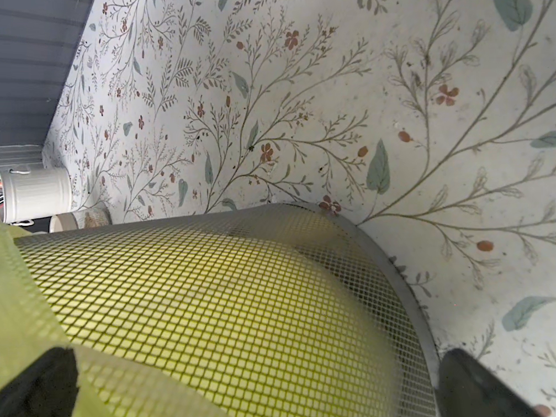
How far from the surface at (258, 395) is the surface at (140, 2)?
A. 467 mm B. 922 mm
A.
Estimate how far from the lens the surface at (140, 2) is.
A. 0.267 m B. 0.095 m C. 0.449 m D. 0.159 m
C.
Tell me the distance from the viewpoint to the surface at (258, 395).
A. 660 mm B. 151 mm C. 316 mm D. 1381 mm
B.
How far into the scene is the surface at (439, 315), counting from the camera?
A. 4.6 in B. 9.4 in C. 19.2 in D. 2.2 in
B.
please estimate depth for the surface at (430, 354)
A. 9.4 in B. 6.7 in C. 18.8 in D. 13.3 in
A.
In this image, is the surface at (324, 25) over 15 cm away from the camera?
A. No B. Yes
B.
